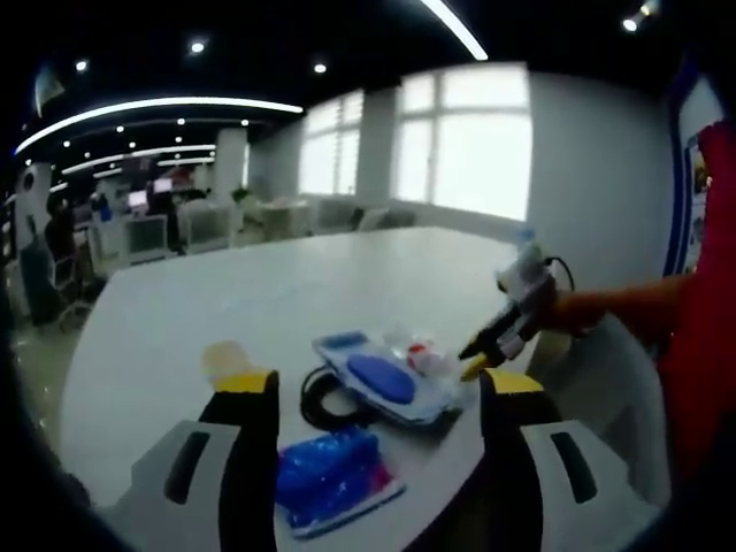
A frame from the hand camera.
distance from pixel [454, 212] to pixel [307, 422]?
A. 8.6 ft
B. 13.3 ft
A. 8.6 ft

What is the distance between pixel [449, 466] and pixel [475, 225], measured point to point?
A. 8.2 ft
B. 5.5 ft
A. 8.2 ft

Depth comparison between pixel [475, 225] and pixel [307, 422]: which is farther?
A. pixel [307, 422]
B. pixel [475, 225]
B. pixel [475, 225]

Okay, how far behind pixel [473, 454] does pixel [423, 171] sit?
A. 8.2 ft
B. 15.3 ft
A. 8.2 ft

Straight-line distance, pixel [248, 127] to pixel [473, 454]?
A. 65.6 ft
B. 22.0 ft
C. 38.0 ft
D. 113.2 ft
B. 22.0 ft

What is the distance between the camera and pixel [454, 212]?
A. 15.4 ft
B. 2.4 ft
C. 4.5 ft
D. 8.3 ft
D. 8.3 ft

